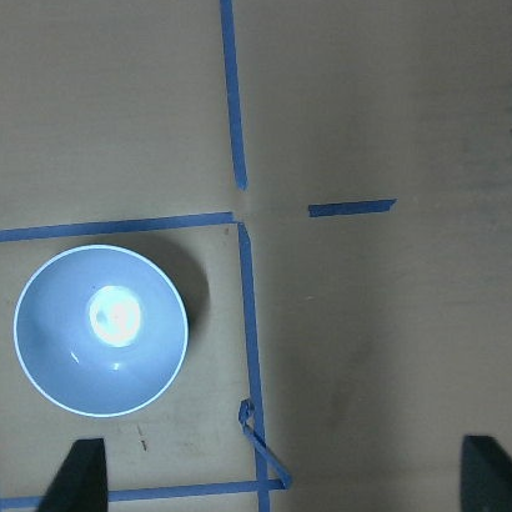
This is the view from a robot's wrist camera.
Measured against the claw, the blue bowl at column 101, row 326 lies left.
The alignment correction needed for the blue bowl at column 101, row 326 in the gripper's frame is 134 mm to the left and 57 mm down.
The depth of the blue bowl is 500 mm.
